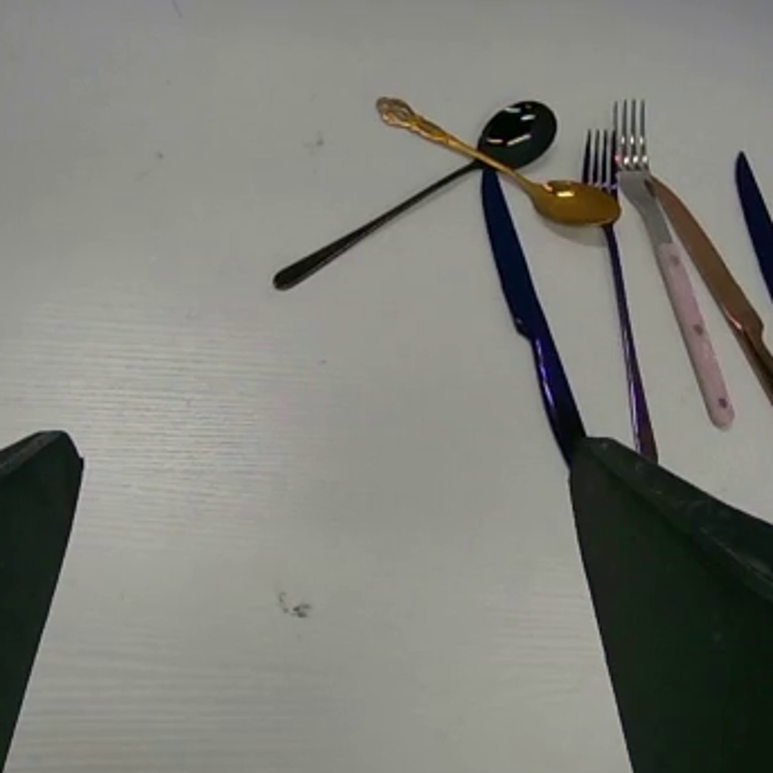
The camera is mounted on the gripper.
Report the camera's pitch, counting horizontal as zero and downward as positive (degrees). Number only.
67
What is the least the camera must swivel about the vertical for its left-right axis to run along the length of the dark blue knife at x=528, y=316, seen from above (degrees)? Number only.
75
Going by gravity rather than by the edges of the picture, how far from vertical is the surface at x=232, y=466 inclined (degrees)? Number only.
90
